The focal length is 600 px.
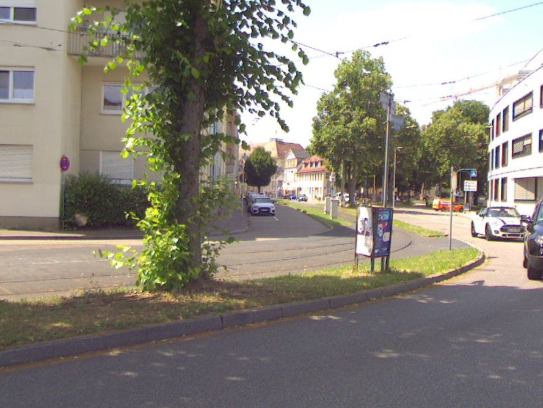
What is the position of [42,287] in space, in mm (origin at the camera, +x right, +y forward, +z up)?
(-3865, 10105, -1340)

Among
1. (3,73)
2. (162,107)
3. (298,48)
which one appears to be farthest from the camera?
(3,73)

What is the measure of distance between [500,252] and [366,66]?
54.9 metres

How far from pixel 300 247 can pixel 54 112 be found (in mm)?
11873

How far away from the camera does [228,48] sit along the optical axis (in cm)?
885

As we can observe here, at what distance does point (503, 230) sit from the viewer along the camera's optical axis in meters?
25.1

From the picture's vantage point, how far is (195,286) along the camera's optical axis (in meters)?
8.39

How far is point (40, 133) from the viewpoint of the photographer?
23.5 m

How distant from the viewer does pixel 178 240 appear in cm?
839

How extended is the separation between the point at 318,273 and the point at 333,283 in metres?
1.48

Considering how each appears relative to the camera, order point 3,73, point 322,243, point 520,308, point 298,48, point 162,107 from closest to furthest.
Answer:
point 520,308 → point 162,107 → point 298,48 → point 322,243 → point 3,73

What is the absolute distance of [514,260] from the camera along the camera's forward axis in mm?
15440

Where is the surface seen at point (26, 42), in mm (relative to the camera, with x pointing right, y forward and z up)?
(-9706, 23421, 6137)

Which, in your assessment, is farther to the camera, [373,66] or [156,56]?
[373,66]

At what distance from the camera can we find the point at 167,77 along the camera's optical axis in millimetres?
8559

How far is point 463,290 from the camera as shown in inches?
393

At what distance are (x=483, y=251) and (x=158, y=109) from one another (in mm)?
12448

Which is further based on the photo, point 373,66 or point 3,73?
point 373,66

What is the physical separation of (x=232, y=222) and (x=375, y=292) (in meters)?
20.2

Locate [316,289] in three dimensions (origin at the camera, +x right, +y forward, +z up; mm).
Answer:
(626, 8627, -1158)

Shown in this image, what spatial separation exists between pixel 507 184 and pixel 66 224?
39.2 m

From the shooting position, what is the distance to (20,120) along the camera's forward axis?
76.9 ft

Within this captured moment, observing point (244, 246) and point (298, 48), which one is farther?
point (244, 246)
